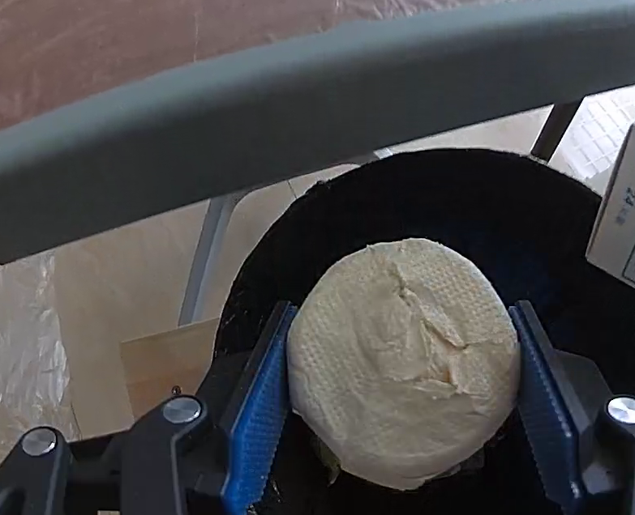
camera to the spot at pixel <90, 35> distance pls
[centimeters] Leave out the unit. 13.1
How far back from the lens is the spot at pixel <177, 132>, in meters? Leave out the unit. 0.099
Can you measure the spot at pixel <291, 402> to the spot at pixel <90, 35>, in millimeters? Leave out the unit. 120
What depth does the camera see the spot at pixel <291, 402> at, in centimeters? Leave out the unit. 10.8
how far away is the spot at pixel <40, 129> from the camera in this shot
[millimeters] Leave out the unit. 92
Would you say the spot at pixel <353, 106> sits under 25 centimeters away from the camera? yes
